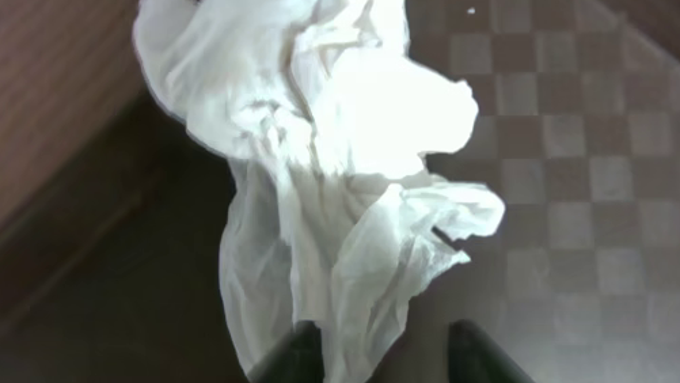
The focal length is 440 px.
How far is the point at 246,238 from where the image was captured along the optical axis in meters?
0.109

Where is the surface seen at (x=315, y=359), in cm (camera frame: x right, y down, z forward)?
(-0.5, 3.4, 9.1)

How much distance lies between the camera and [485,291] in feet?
0.386

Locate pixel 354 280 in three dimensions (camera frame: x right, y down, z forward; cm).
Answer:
(0.3, 1.8, 9.2)

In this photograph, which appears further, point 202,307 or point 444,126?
point 202,307

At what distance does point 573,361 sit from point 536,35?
3.65 inches

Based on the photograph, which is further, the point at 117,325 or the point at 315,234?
the point at 117,325

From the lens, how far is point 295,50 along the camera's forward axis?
0.099 m

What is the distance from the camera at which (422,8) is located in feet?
0.425

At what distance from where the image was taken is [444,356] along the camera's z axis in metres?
0.117

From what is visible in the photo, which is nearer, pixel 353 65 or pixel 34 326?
pixel 353 65

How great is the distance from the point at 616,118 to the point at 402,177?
72 mm

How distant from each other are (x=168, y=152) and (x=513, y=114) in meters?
0.101

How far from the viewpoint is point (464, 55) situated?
0.127 m

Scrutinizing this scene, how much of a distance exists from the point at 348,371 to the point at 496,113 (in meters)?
0.080

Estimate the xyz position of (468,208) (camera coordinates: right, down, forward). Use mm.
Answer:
(27, 4, 92)

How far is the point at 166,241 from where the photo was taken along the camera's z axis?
0.131 m

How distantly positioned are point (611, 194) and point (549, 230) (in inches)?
0.81

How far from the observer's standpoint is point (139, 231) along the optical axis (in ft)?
0.433

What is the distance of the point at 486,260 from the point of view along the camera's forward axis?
11.9 cm

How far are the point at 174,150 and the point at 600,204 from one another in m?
0.123
